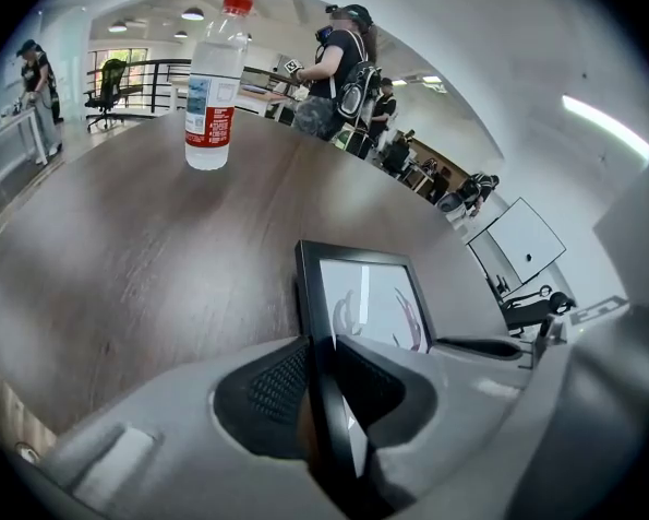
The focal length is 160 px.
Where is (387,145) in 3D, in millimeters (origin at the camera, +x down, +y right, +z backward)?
(-2565, 1431, -3127)

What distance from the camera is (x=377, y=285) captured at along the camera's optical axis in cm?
14.8

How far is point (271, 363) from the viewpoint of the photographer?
0.070m

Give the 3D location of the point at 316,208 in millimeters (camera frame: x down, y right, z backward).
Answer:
(-78, -12, -240)

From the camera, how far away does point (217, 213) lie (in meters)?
0.158

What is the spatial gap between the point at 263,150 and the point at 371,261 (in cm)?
31.4

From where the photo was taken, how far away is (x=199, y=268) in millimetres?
119

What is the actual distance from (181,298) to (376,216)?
0.322 meters

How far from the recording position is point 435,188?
298.4cm

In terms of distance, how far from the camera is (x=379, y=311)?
0.140 meters

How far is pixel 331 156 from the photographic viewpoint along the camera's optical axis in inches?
16.92

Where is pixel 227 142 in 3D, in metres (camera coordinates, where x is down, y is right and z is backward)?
(-0.163, -0.135, -0.180)

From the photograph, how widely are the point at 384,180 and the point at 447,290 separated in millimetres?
416

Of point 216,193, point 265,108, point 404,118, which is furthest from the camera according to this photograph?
point 404,118

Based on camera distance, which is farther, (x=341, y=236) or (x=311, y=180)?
(x=311, y=180)

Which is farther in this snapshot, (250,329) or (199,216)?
(199,216)

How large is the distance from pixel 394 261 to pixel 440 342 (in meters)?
0.106

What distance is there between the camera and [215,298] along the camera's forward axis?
0.113 m

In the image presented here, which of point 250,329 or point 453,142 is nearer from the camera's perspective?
point 250,329

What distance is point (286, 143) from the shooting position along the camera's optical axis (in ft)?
1.179

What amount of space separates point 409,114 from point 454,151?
1950 mm

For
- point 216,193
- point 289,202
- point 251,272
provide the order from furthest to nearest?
point 289,202 → point 216,193 → point 251,272

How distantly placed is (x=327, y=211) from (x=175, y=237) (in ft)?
0.652
